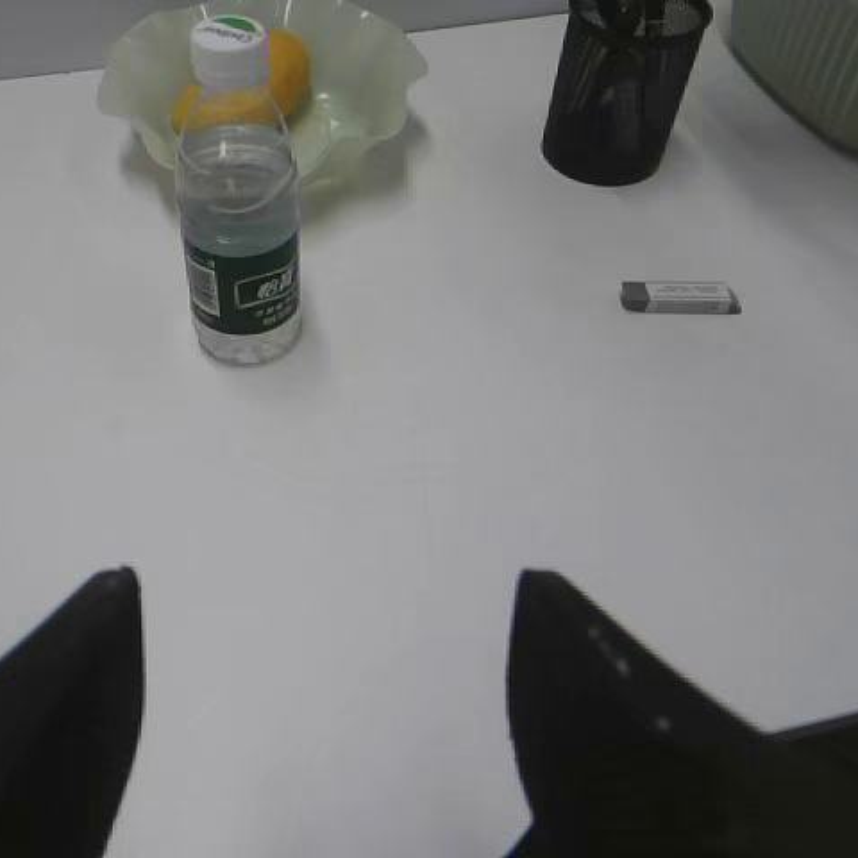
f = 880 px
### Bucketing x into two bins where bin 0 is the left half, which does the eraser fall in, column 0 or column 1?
column 1

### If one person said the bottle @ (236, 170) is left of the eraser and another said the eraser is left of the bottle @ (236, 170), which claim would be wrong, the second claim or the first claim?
the second claim

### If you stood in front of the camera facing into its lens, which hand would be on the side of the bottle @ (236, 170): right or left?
right

